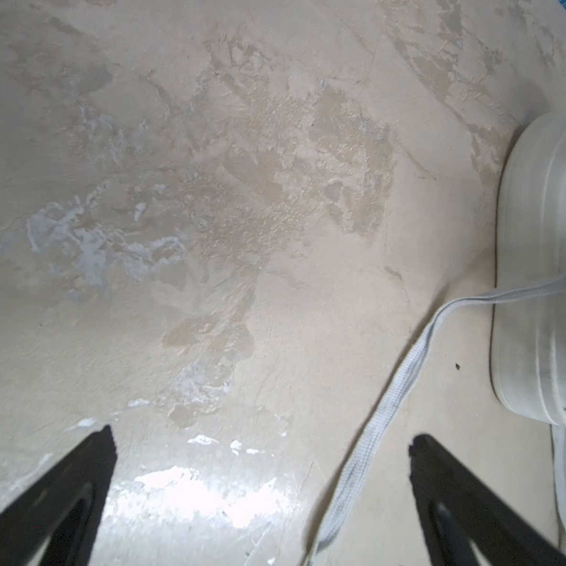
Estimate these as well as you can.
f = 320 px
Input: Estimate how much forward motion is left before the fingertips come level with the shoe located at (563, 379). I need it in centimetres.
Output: about 10.8 cm
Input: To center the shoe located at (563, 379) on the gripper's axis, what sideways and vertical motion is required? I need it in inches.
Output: 8.7 in to the right / 3.2 in down
